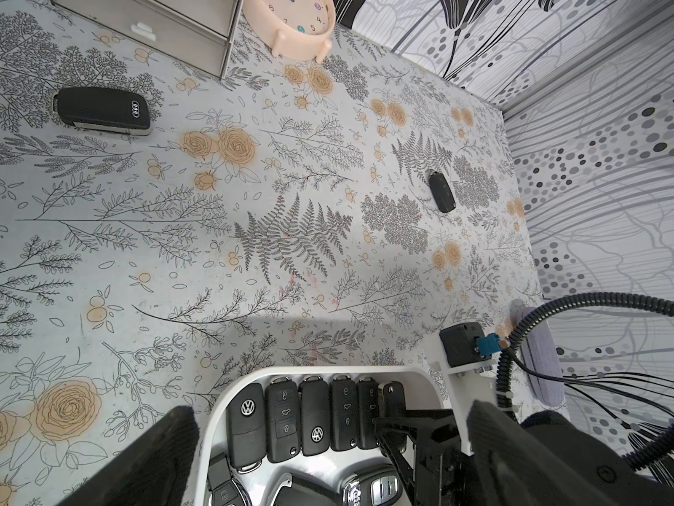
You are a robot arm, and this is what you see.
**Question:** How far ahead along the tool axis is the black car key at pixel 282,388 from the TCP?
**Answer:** 12.9cm along the approach axis.

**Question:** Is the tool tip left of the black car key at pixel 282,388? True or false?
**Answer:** False

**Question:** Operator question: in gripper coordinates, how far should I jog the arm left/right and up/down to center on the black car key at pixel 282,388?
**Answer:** You'd move 4.4cm left and 14.5cm down.

